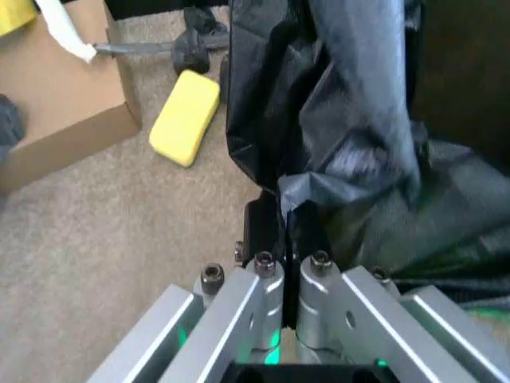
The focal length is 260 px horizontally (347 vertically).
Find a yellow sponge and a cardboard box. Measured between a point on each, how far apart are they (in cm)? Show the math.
Yellow sponge: at (188, 111), depth ≈ 39.3 cm
Cardboard box: at (76, 105), depth ≈ 36.0 cm
Offset across the image ≈ 14.9 cm
Depth offset = 39.3 - 36.0 = 3.3 cm
Distance = sqrt(offset across the image^2 + depth offset^2) = sqrt(14.9^2 + 3.3^2) = 15.3 cm
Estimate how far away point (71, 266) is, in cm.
35.0
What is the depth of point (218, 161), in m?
0.401
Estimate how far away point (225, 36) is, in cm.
45.9
